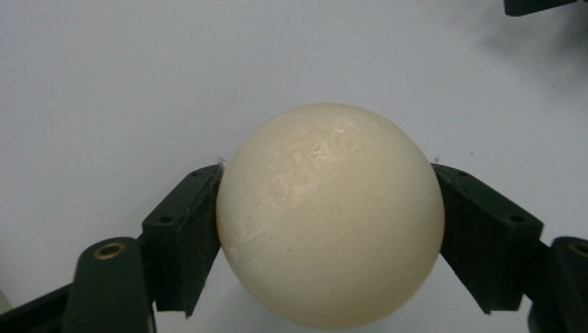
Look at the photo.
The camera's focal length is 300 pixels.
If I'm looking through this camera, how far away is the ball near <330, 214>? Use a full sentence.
The estimated depth of the ball near <330, 214> from the camera is 72 mm.

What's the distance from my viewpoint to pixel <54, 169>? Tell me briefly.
The camera's distance to pixel <54, 169> comes out to 186 mm.

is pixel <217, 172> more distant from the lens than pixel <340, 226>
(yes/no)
Yes.

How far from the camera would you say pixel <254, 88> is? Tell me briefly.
Pixel <254, 88> lies at roughly 214 mm from the camera.

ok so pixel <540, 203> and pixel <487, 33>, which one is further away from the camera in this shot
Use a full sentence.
Comparing how far pixel <540, 203> and pixel <487, 33> are from the camera, the farther is pixel <487, 33>.

